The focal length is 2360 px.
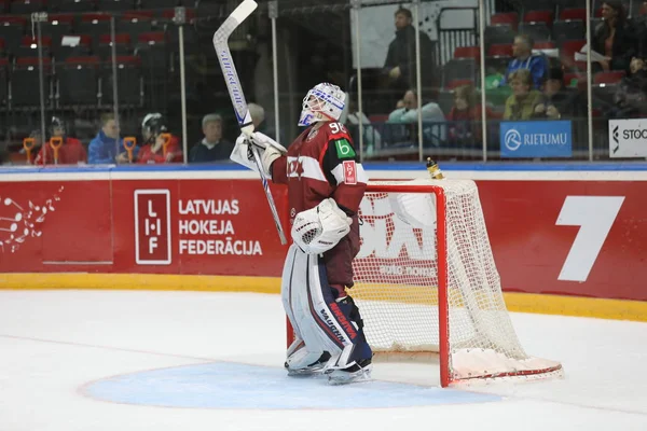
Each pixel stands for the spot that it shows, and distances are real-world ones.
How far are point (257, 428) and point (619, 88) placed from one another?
20.7 ft

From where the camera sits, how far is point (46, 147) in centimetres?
1911

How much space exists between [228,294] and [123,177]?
144 centimetres

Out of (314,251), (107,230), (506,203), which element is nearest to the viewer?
(314,251)

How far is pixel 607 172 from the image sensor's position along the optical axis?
1444cm

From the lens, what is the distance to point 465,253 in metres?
11.3

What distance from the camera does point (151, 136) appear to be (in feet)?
61.6

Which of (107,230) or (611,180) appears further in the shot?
(107,230)

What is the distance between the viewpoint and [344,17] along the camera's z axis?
1714cm

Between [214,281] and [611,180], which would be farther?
[214,281]

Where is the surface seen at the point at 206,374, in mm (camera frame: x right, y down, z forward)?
(-570, 774, 11507)

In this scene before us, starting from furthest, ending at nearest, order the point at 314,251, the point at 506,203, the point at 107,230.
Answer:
1. the point at 107,230
2. the point at 506,203
3. the point at 314,251

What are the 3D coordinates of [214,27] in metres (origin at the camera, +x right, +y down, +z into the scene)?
(-0.85, -1.46, 18.37)

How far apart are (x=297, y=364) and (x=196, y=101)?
24.4ft

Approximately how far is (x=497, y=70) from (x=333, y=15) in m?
1.91

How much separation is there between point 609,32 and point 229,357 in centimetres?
381

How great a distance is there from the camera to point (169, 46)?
18603mm

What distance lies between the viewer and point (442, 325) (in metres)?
10.6

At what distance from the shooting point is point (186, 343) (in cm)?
1347

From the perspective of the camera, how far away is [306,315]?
10.8 metres

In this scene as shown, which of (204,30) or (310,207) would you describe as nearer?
(310,207)

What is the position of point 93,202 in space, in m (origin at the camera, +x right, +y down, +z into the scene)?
(-1.79, -0.11, 18.43)

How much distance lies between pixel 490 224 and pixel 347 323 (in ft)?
16.3
